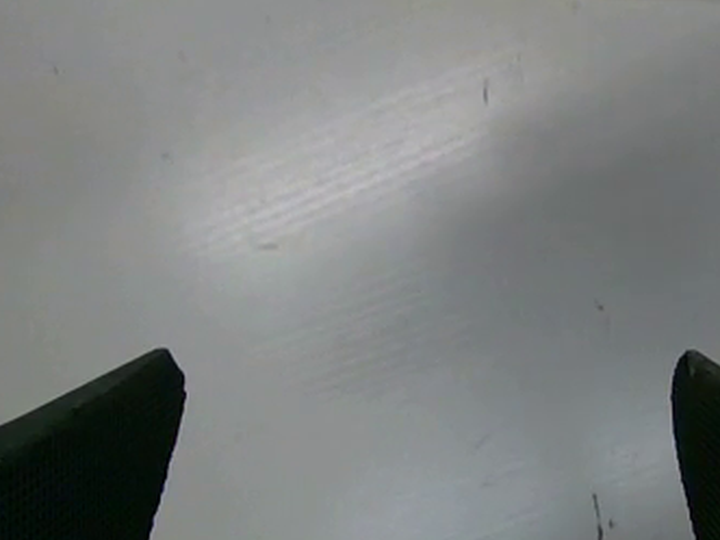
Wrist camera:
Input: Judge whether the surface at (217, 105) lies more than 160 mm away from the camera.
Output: Yes
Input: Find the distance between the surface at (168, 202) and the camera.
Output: About 383 mm from the camera.
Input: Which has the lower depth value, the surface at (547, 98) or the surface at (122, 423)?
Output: The surface at (122, 423), I think.
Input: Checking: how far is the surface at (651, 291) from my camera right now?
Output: Approximately 351 mm.
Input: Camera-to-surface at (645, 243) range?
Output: About 348 mm.
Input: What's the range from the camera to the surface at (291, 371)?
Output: It's roughly 385 mm from the lens.
